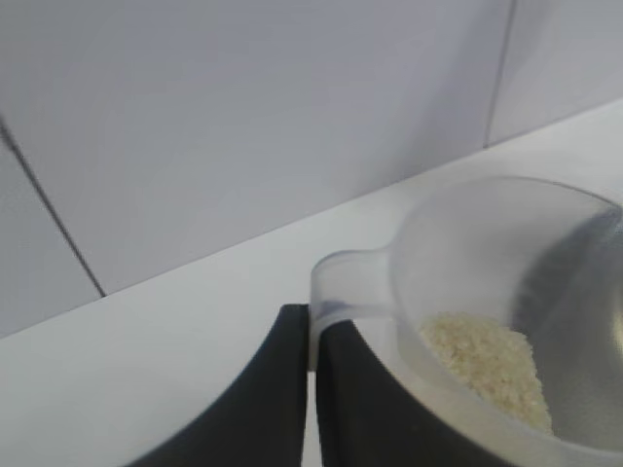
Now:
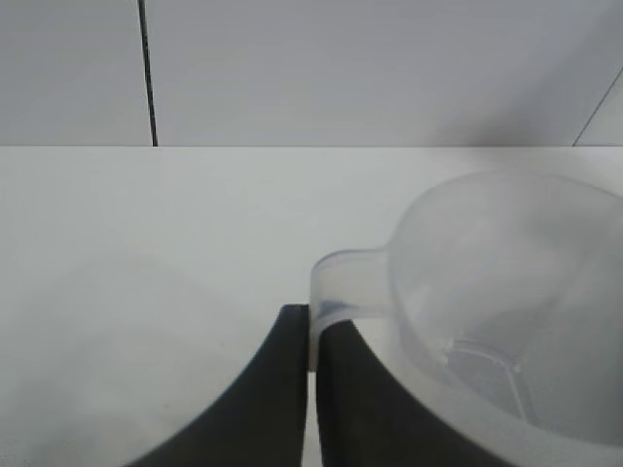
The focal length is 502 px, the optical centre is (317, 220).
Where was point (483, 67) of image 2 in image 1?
[369, 119]
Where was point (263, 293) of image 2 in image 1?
hidden
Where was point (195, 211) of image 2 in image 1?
[149, 347]
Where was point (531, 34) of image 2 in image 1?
[400, 78]
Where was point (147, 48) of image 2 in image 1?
[57, 220]
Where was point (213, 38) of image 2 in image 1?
[114, 190]
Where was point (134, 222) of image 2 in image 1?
[97, 379]
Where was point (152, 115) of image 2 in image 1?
[87, 268]
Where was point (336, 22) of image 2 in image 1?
[218, 136]
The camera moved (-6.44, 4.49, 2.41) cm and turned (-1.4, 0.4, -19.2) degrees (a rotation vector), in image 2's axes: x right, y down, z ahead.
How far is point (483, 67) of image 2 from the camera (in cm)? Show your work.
In image 1: (369, 119)
Lens distortion: small
With the camera's turn undone = (369, 119) rotated by (1.4, -0.4, 19.2) degrees = (398, 129)
Disparity in x = 398 - 483 = -85 px
Pixels from centre = 398 - 317 = 81 px
Depth = (focal length · move right - pixels from centre · move ahead) / disparity = (502 · (-6.44) - 81 · 2.41) / (-85) = (-3232.88 - 195.21) / (-85) = -3428.09 / (-85) = 40.3 cm
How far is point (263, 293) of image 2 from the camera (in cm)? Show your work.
In image 1: hidden, so can't triangulate
Depth ≈ 30.4 cm
